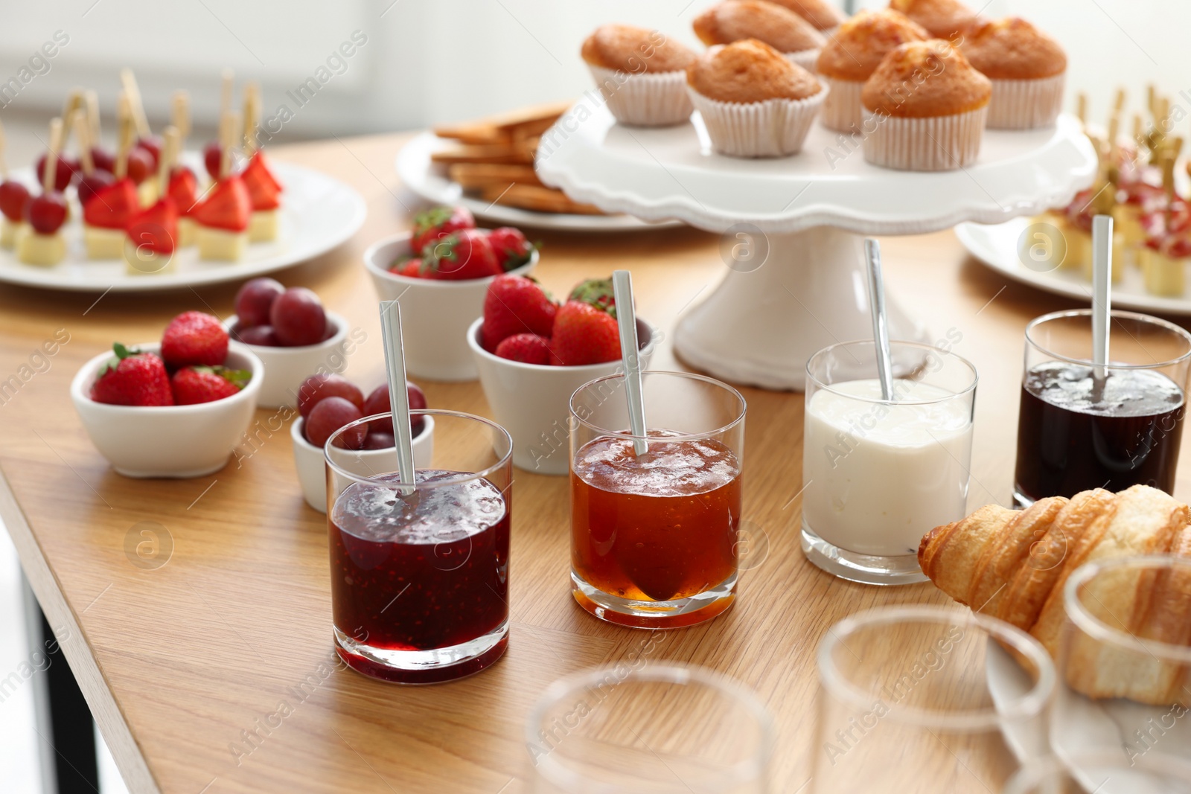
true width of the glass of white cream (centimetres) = 7.2
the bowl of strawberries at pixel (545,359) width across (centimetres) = 9.1
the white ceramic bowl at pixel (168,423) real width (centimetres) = 7.7
